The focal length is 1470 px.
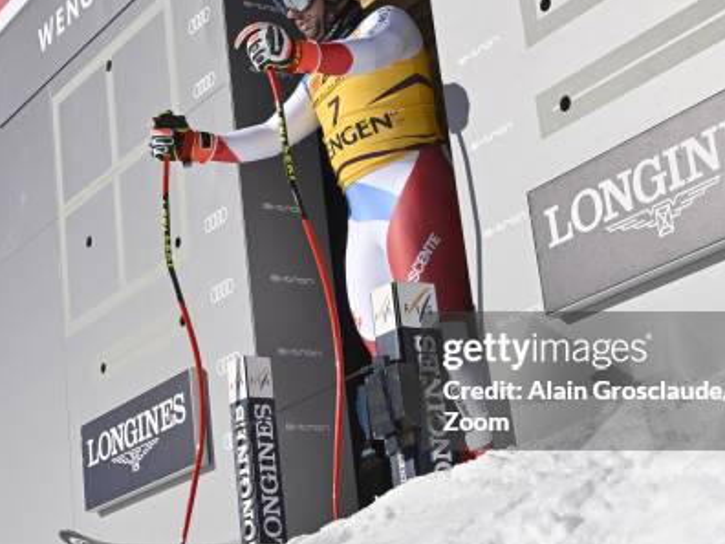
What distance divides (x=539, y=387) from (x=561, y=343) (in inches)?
4.3

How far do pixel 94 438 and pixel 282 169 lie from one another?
125 centimetres

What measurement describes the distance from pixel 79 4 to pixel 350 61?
1.90 m

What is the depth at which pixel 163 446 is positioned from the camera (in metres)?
4.62

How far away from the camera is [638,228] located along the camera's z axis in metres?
3.04

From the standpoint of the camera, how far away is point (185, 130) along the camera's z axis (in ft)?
14.1

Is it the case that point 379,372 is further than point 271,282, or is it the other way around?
point 271,282

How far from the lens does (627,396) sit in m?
3.01

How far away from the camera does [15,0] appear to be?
601cm

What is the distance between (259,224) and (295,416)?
0.59 metres

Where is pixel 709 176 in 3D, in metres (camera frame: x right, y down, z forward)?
(0.68, -0.19, 2.88)

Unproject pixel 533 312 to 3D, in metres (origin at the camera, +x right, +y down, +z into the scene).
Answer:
(0.39, 0.09, 3.35)

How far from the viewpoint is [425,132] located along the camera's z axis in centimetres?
400

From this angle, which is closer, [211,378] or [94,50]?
[211,378]

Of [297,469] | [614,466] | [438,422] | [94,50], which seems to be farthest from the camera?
[94,50]

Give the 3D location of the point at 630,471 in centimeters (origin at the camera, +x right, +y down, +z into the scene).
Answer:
(42, 31, 230)

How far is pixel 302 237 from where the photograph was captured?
4.45 m

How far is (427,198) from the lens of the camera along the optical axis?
3.94 metres

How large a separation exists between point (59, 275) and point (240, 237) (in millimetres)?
1277

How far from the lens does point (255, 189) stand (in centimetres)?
444

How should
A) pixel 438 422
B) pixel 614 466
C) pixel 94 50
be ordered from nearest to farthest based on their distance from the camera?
pixel 614 466
pixel 438 422
pixel 94 50

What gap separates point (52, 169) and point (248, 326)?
5.26 ft

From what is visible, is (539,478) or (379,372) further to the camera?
(379,372)
